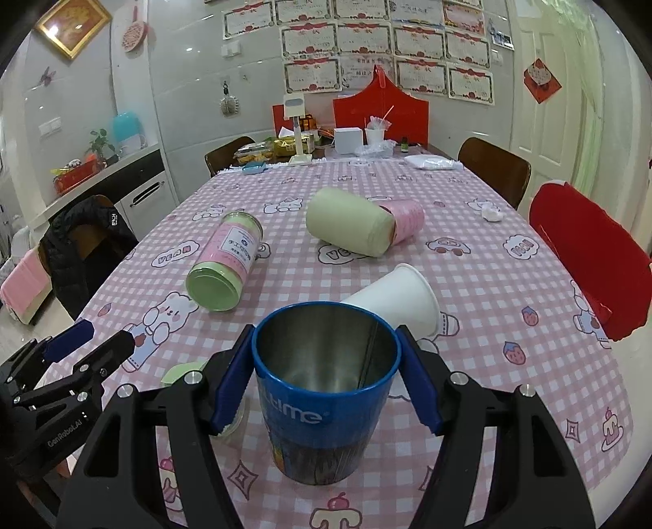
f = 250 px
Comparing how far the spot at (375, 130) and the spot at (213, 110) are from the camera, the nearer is the spot at (375, 130).
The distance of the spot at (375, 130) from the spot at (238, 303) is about 30.7 inches.
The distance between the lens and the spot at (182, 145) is 48.1 inches.
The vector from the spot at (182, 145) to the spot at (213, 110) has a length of 12.0 inches.
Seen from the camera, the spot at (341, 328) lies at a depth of 5.3 inches.
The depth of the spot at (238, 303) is 11.5 inches.
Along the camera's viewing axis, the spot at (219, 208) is 20.9 inches out.
